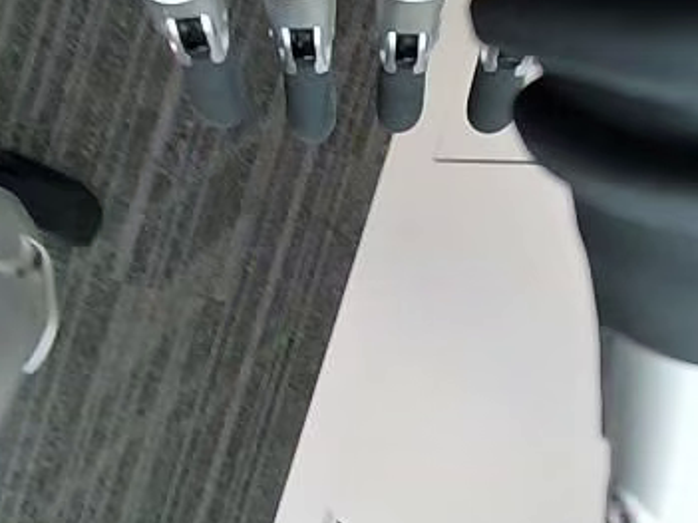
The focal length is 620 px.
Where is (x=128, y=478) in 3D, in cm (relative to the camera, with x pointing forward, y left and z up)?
(67.7, 23.1, -22.8)

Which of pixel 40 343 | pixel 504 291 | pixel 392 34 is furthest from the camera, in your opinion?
pixel 504 291

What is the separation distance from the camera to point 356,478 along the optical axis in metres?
0.656

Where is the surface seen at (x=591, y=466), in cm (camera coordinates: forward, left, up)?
(42.7, -17.1, -14.5)

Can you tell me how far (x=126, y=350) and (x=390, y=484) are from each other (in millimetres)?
299

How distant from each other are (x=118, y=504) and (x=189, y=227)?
0.987 ft

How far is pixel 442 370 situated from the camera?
583mm

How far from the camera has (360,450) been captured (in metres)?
0.664

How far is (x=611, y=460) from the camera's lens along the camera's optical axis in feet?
0.216

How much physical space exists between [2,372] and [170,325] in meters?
0.448

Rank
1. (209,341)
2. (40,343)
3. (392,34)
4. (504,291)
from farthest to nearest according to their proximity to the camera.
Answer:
(209,341) → (504,291) → (40,343) → (392,34)

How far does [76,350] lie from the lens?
0.629 m

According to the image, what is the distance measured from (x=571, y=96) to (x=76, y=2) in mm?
618

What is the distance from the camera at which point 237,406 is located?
2.354 ft

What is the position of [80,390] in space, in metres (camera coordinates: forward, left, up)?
(0.638, 0.264, -0.127)

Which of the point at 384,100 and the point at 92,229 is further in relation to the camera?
the point at 92,229

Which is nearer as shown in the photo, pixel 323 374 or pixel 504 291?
pixel 504 291

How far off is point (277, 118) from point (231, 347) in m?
0.258

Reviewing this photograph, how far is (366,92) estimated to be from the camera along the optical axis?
2.372 feet

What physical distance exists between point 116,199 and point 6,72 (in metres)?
0.139

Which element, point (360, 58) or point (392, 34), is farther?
point (360, 58)

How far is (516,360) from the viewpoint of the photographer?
50.7 cm

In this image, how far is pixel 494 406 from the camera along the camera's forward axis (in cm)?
51.7
